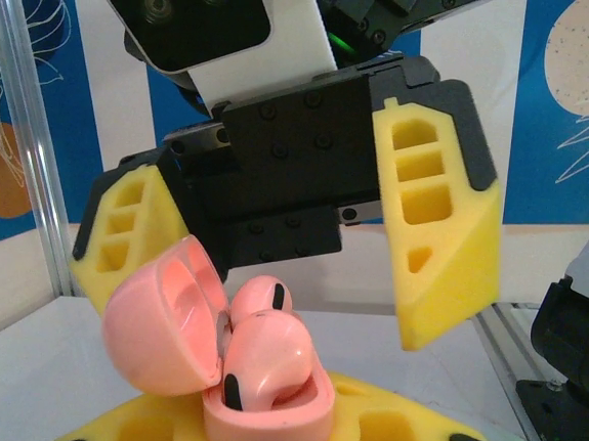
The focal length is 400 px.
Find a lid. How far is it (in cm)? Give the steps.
Position in the image: (164, 312)
Edges: (139, 270), (203, 389)
Span in the image = sqrt((203 - 139)^2 + (389 - 270)^2) = 135 px
Actual span: about 2.1 cm
Depth = focal length * actual span / span in the image = 400 * 2.1 / 135 = 6.2 cm
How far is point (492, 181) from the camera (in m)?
0.087
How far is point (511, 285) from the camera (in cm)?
60.5
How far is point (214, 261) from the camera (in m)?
0.164
